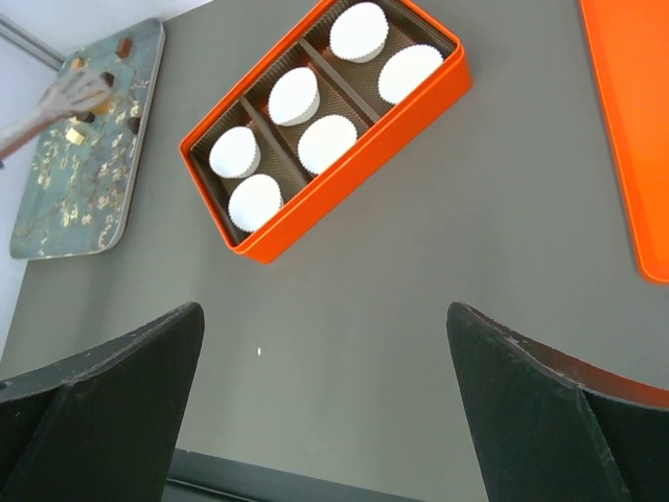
Query: Do you know how far the fingertips are from the orange box at pixel (387,126)? Answer in cm. Round it.
Result: It's 31 cm.
